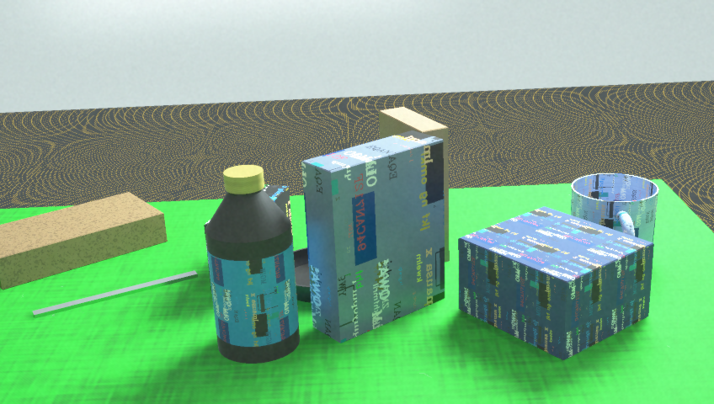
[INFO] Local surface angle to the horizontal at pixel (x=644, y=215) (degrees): 89
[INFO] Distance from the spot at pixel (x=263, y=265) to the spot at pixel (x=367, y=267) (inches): 3.6
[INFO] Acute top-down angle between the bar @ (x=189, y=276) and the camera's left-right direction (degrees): 29
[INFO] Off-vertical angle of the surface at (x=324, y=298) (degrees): 0
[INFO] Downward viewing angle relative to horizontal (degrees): 21
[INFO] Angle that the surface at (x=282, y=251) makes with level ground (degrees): 89
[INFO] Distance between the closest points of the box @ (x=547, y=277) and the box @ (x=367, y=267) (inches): 0.9
